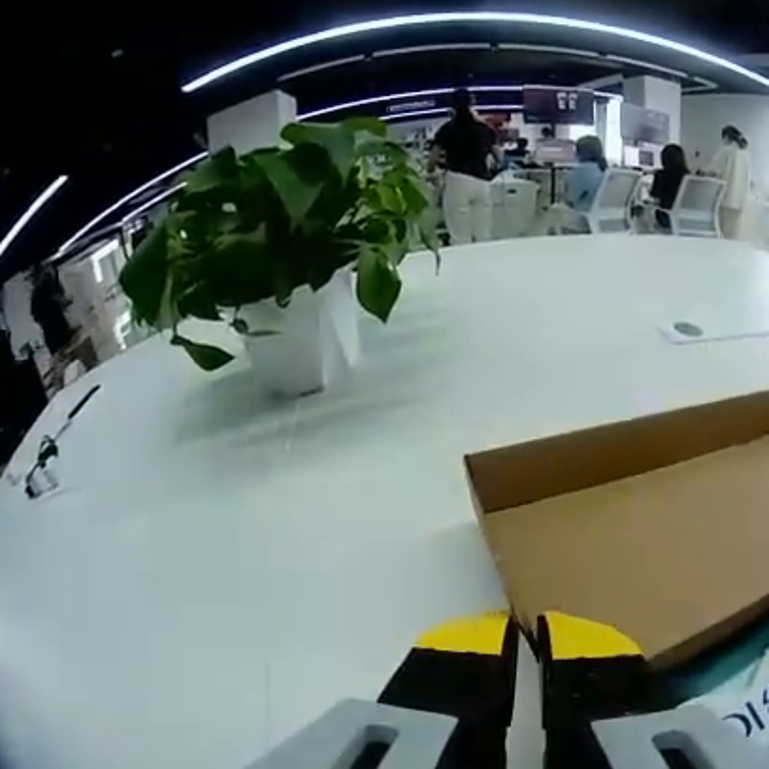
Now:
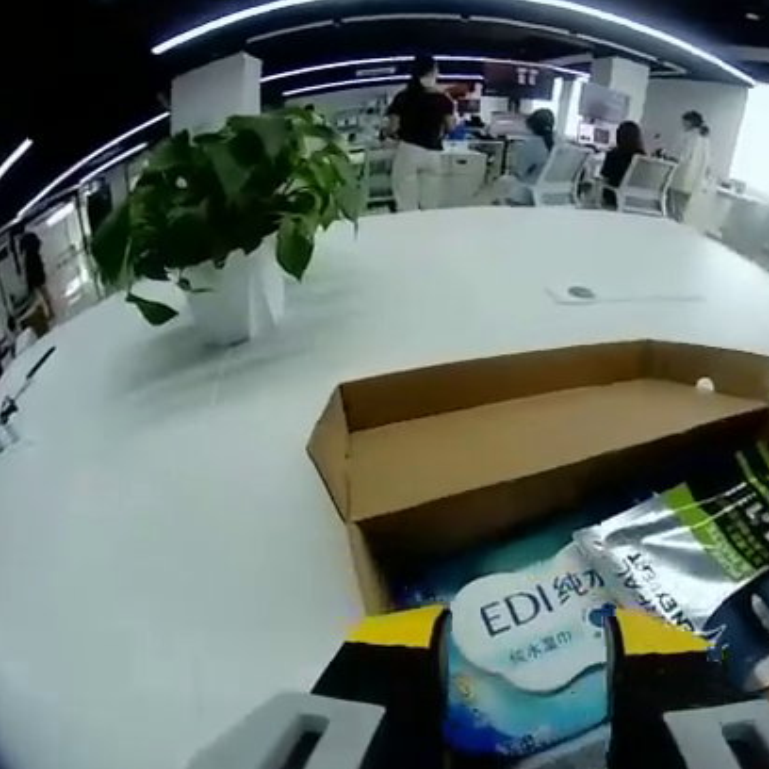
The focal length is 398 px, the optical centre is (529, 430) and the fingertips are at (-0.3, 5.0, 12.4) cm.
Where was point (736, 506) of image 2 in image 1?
out of view
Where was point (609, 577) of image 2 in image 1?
out of view
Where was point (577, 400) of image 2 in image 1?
[726, 463]
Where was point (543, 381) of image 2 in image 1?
[694, 444]
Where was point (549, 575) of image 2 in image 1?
[757, 689]
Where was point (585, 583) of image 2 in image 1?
out of view
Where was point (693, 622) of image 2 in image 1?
out of view
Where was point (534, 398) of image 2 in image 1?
[684, 464]
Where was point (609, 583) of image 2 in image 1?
out of view
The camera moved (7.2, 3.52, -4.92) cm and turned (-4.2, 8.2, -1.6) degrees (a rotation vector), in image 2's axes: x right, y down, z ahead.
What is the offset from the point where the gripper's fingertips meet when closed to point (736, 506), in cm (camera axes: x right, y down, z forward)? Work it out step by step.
Match in image 1: out of view, so can't triangulate
Depth ~ 22.2 cm
Right of the camera ~ 12.9 cm
Down from the camera ~ 4.7 cm
From the fingertips = (right, down, depth) - fingertips = (12.9, 4.7, 22.2) - (-0.3, 5.0, 12.4) = (13.2, -0.3, 9.8) cm
Is that point where the fingertips would close? no
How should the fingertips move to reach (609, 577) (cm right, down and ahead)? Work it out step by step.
Match in image 1: out of view, so can't triangulate
Depth ~ 19.7 cm
Right of the camera ~ 4.2 cm
Down from the camera ~ 7.8 cm
From the fingertips = (right, down, depth) - fingertips = (4.2, 7.8, 19.7) - (-0.3, 5.0, 12.4) = (4.5, 2.8, 7.3) cm
Is that point where the fingertips would close? no
